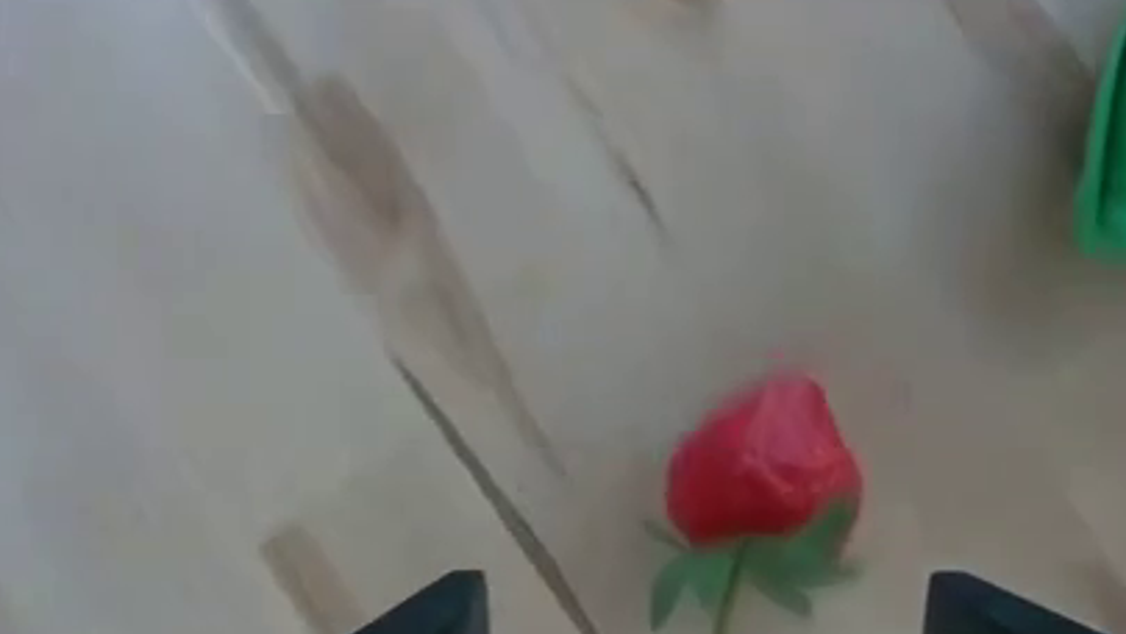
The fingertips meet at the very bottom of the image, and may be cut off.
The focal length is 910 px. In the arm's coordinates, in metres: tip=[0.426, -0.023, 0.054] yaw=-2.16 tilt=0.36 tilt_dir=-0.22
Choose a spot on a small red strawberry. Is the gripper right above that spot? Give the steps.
Small red strawberry: pixel (765, 479)
Where the gripper would land: (741, 568)
Offset right in the image ≈ 0.004 m
Offset up in the image ≈ 0.014 m
Image right, in the arm's axes = (cos(yaw), sin(yaw)) = (cos(-2.16), sin(-2.16)) = (-0.556, -0.831)
Image up, in the arm's axes = (-sin(yaw), cos(yaw)) = (0.831, -0.556)
Move = offset right × image right + offset up × image up = 0.004 × (-0.556, -0.831) + 0.014 × (0.831, -0.556) = (0.009, -0.011) m
Goal = tip + move = (0.426, -0.023) + (0.009, -0.011) = (0.435, -0.034) m
Length of the move = √(0.009² + (-0.011)²) = 0.014 m
Lined up (within 0.02 m)? 0.014 < 0.02, so yes
